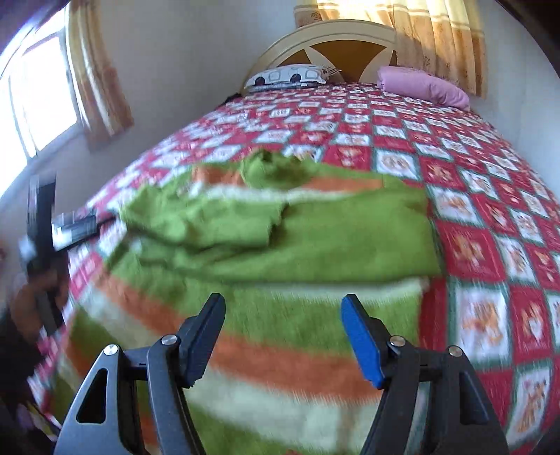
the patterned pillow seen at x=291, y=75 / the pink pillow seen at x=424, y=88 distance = 0.81 metres
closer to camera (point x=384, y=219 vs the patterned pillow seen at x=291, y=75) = point x=384, y=219
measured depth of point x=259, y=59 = 1.29 metres
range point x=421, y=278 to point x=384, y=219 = 0.08 metres
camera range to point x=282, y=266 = 0.20 metres
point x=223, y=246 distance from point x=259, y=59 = 1.84 metres
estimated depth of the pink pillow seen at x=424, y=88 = 0.71 metres
